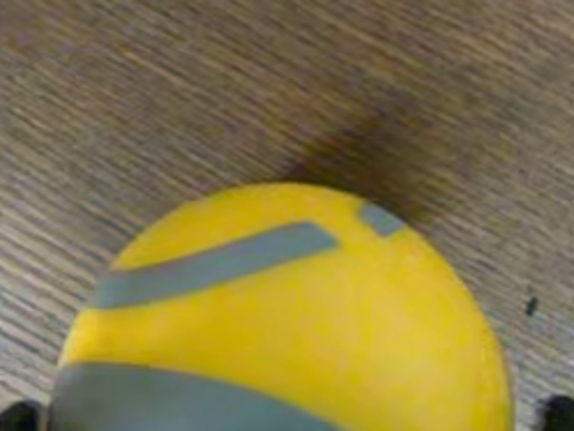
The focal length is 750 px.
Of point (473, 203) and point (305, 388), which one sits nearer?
point (305, 388)

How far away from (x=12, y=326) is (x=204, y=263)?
69mm

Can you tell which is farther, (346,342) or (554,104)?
(554,104)

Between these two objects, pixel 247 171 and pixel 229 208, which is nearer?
pixel 229 208

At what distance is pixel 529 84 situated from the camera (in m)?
0.128

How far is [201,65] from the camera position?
0.131 metres

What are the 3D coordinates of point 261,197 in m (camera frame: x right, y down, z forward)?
(-0.003, -0.002, 0.093)

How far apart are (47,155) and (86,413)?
0.065m

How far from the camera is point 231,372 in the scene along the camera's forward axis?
78 mm

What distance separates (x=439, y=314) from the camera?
87 mm

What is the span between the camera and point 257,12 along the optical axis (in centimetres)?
12.9

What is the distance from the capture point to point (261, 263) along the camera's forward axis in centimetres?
8.4

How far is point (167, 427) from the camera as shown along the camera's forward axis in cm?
7.8

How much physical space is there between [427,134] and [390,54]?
1.5 centimetres

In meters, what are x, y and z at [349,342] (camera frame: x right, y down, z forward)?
(0.007, 0.013, 0.080)

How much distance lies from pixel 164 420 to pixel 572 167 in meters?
0.085

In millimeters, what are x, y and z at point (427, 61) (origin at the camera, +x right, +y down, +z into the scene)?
(24, -27, 128)

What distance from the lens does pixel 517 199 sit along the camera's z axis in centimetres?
13.0

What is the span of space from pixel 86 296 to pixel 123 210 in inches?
0.67

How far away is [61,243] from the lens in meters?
0.136
